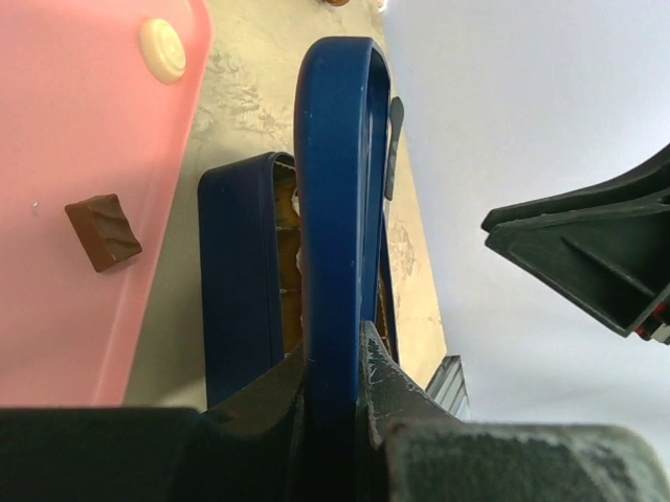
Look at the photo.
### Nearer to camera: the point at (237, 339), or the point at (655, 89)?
the point at (237, 339)

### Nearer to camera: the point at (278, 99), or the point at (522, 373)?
the point at (278, 99)

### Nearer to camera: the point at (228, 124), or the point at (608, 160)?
the point at (228, 124)

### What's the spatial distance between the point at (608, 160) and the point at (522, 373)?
approximately 0.369 m

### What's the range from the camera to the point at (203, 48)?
approximately 0.319 m

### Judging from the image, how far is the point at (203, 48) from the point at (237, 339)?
approximately 0.201 m

